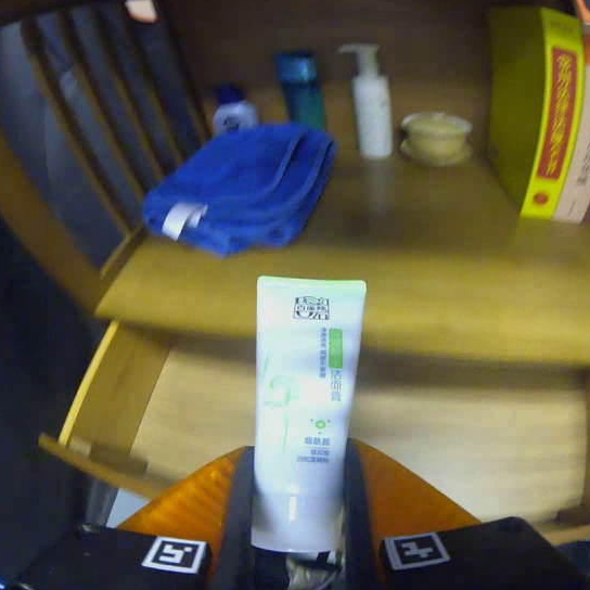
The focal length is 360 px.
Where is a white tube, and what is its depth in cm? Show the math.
Pixel: (307, 396)
Edge pixels: (255, 417), (348, 421)
Apparent size = √((348 - 255)² + (421 - 417)²) = 93 px
Actual size ≈ 3.2 cm
Distance = focal length · actual size / apparent size = 360 · 3.2 / 93 = 12.4 cm
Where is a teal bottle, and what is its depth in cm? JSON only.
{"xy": [302, 87], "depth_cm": 42.1}
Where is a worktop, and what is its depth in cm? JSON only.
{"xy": [443, 276], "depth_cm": 34.2}
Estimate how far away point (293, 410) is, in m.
0.12
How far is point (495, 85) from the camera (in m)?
0.36
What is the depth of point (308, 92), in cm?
43.0
